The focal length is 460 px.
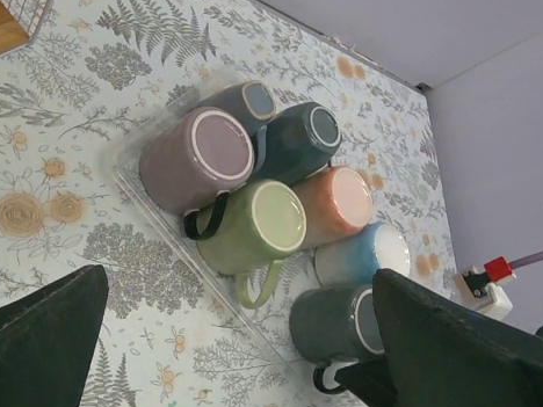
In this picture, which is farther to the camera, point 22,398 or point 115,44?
point 115,44

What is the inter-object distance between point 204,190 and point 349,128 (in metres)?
0.379

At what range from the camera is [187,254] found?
0.468 metres

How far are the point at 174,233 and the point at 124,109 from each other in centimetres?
14.3

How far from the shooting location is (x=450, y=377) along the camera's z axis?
0.312 ft

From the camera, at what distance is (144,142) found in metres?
0.476

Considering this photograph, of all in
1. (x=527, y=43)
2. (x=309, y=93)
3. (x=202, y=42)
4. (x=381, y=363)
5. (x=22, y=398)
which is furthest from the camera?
(x=527, y=43)

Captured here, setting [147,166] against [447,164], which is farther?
[447,164]

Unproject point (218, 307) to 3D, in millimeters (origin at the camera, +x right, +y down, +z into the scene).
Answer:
(-56, 111, 478)

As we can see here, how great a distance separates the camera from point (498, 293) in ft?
1.345

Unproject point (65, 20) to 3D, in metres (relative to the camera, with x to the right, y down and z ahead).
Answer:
(-0.210, -0.187, 0.456)

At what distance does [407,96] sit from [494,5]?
20.2cm

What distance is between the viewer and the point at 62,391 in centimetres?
10.9

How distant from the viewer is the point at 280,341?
1.705ft

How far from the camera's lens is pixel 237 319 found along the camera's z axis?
1.605 ft

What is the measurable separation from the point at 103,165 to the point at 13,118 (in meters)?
0.088

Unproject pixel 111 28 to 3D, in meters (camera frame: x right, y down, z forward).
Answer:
(-0.174, -0.191, 0.491)

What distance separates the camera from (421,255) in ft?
2.527

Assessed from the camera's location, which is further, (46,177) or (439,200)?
(439,200)

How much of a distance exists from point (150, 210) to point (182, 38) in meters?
0.231

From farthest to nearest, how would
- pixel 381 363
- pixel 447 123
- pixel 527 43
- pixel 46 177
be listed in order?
pixel 447 123, pixel 527 43, pixel 381 363, pixel 46 177

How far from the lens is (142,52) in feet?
1.669

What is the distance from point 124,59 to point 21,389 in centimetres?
45.9
